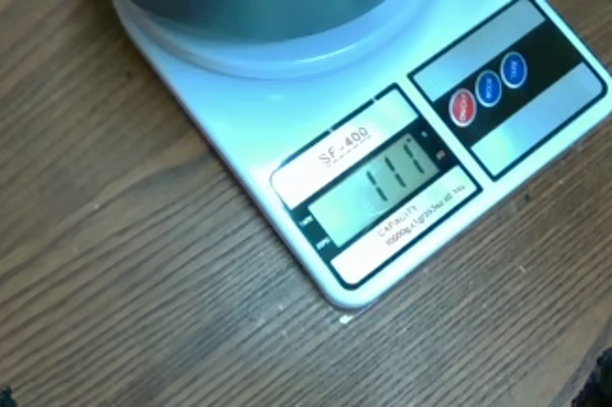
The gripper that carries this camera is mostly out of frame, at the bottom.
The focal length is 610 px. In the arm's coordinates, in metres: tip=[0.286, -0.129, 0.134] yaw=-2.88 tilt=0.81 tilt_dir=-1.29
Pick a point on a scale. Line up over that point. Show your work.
Scale: pixel (380, 122)
Where the gripper would land: (300, 404)
Error right in the image ≈ 0.032 m
Error up in the image ≈ 0.106 m
Image right, in the arm's axes = (cos(yaw), sin(yaw)) = (cos(-2.88), sin(-2.88)) = (-0.966, -0.259)
Image up, in the arm's axes = (-sin(yaw), cos(yaw)) = (0.259, -0.966)
Move = error right * image right + error up * image up = 0.032 * (-0.966, -0.259) + 0.106 * (0.259, -0.966) = (-0.003, -0.111) m
New position = tip + move = (0.286, -0.129) + (-0.003, -0.111) = (0.283, -0.240) m
Distance to move = sqrt((-0.003)^2 + (-0.111)^2) = 0.111 m
Lined up already (within 0.02 m)? 0.111 >= 0.02, so no
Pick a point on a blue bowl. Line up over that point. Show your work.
Blue bowl: pixel (284, 8)
Where the gripper would land: (300, 404)
Error right in the image ≈ -0.005 m
Error up in the image ≈ 0.114 m
Image right, in the arm's axes = (cos(yaw), sin(yaw)) = (cos(-2.88), sin(-2.88)) = (-0.966, -0.259)
Image up, in the arm's axes = (-sin(yaw), cos(yaw)) = (0.259, -0.966)
Move = error right * image right + error up * image up = -0.005 * (-0.966, -0.259) + 0.114 * (0.259, -0.966) = (0.034, -0.109) m
New position = tip + move = (0.286, -0.129) + (0.034, -0.109) = (0.320, -0.238) m
Distance to move = sqrt(0.034^2 + (-0.109)^2) = 0.114 m
Lined up already (within 0.02 m)? 0.114 >= 0.02, so no
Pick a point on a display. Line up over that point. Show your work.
Display: pixel (380, 182)
Where the gripper would land: (300, 404)
Error right in the image ≈ 0.031 m
Error up in the image ≈ 0.082 m
Image right, in the arm's axes = (cos(yaw), sin(yaw)) = (cos(-2.88), sin(-2.88)) = (-0.966, -0.259)
Image up, in the arm's axes = (-sin(yaw), cos(yaw)) = (0.259, -0.966)
Move = error right * image right + error up * image up = 0.031 * (-0.966, -0.259) + 0.082 * (0.259, -0.966) = (-0.009, -0.087) m
New position = tip + move = (0.286, -0.129) + (-0.009, -0.087) = (0.277, -0.216) m
Distance to move = sqrt((-0.009)^2 + (-0.087)^2) = 0.087 m
Lined up already (within 0.02 m)? 0.087 >= 0.02, so no
